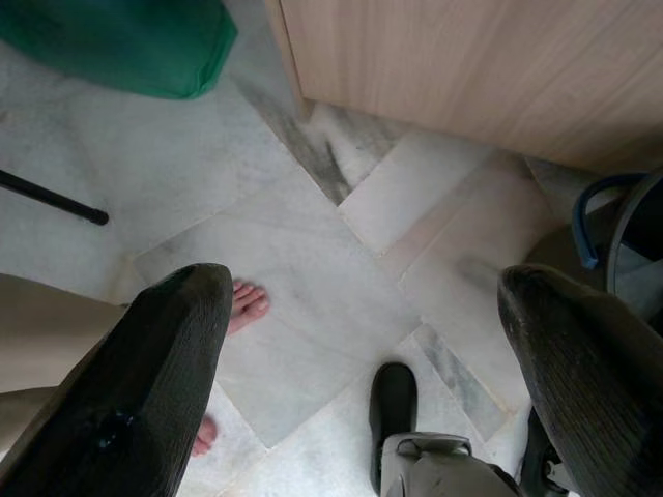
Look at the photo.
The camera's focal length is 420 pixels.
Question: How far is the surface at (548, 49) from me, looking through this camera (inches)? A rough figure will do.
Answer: About 14in from the camera.

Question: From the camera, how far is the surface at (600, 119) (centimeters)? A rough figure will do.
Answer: The camera is 45cm from the surface at (600, 119).

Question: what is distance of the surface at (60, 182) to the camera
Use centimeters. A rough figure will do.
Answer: Depth: 72cm.

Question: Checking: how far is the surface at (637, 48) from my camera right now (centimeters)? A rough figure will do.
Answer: About 34cm.

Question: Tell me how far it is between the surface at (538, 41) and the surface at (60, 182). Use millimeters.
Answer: Straight line: 749mm.

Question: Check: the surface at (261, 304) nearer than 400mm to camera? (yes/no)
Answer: no

